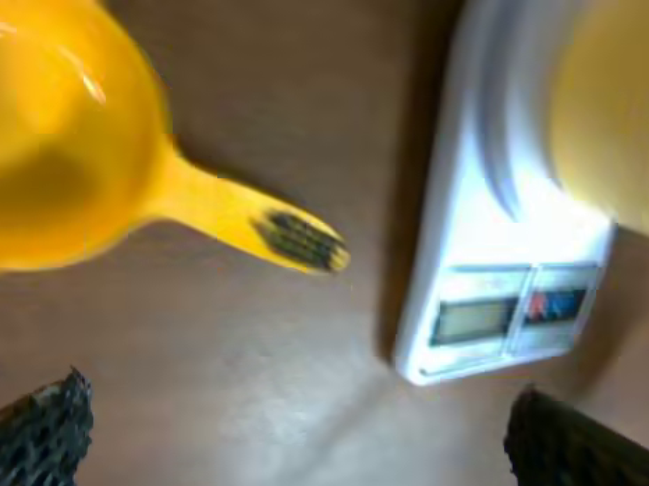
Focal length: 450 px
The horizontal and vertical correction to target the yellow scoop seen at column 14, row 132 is 0.079 meters to the left and 0.047 meters up.
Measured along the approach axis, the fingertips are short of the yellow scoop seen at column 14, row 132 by 0.054 meters.
